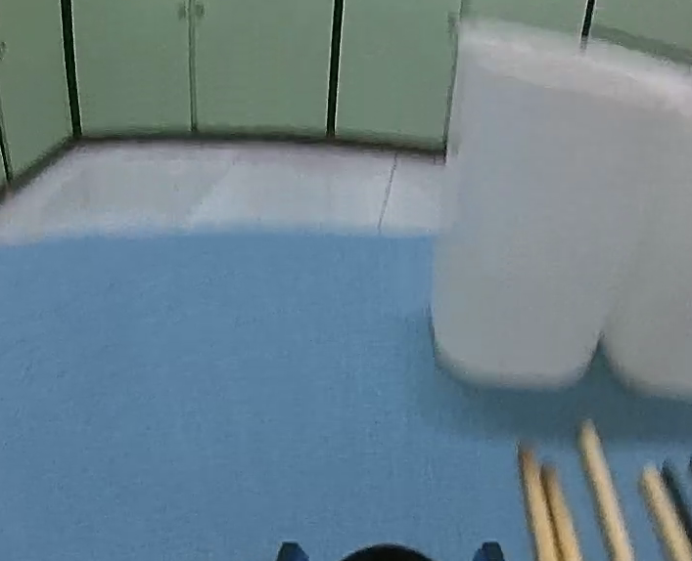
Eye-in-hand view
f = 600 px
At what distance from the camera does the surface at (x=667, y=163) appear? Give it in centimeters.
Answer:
18.0 cm
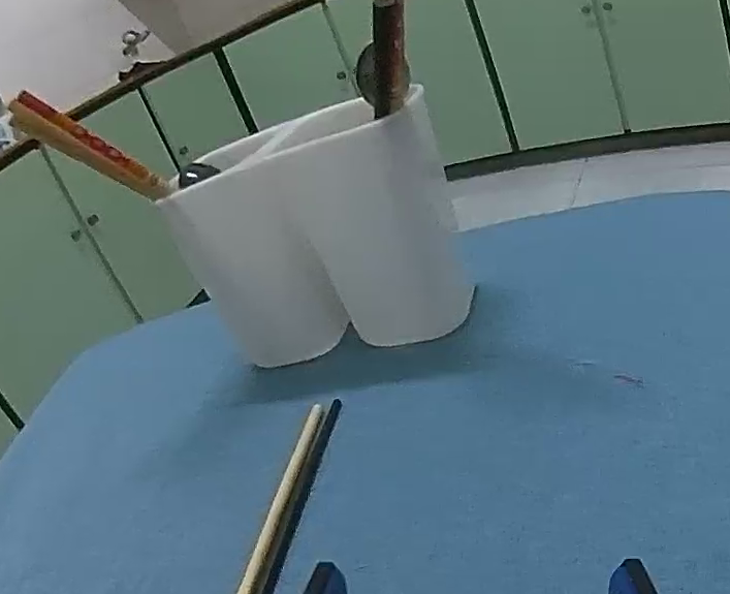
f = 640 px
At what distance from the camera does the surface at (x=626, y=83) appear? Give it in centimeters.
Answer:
174.2 cm
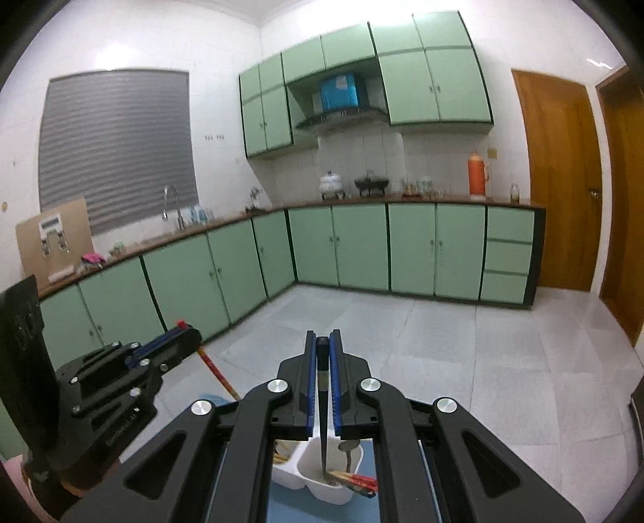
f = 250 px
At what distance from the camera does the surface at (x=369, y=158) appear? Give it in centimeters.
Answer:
217.5 cm
